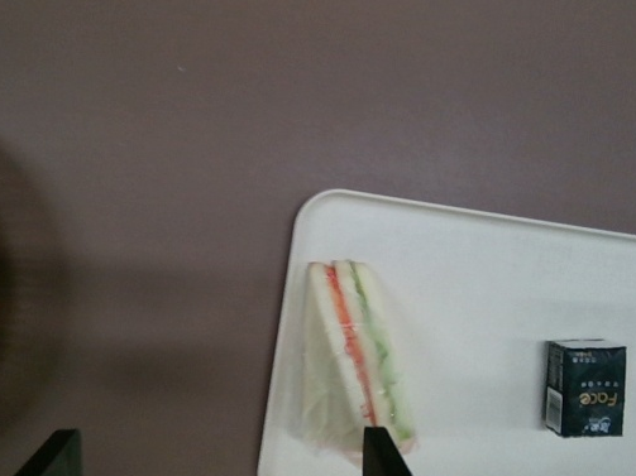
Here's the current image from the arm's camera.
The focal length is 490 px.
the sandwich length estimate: 154 mm
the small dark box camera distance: 378 mm
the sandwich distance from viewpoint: 340 mm
